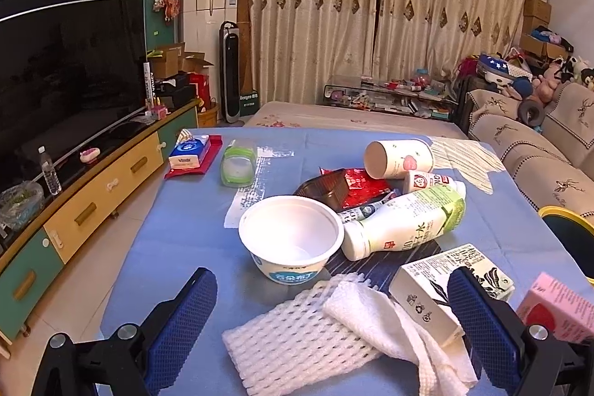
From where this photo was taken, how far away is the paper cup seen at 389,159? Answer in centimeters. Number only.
38.3
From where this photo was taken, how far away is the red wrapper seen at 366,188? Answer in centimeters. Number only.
40.2
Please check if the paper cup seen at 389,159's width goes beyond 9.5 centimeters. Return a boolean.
False
